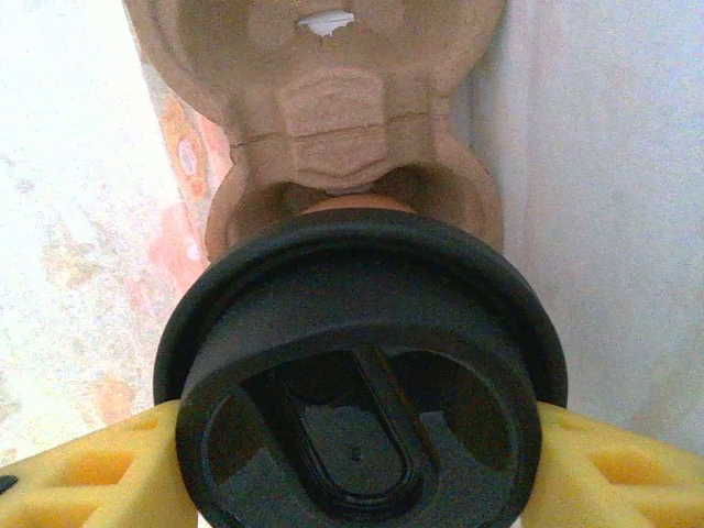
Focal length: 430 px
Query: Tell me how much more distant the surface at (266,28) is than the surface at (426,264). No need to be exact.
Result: 0.06 m
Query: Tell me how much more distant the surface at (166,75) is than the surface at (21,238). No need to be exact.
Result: 0.03 m
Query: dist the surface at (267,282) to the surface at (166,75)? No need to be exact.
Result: 0.08 m
